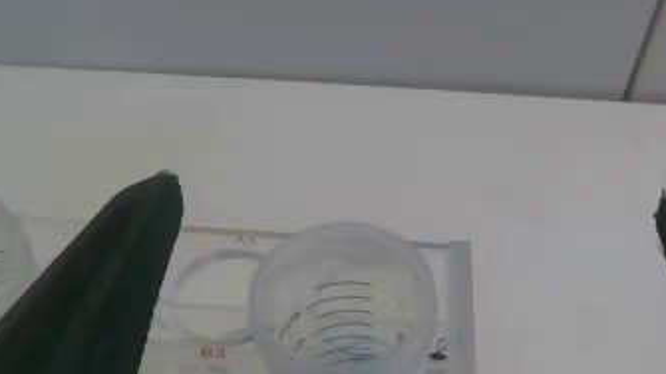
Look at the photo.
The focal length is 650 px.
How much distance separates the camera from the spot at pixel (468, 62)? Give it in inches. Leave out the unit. 13.6
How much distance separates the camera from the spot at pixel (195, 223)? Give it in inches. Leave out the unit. 11.3
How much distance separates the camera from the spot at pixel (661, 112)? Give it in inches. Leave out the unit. 13.3
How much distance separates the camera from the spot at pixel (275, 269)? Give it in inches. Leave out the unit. 4.4
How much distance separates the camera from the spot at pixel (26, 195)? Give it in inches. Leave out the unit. 12.0
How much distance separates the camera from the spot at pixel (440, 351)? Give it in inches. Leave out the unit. 9.2
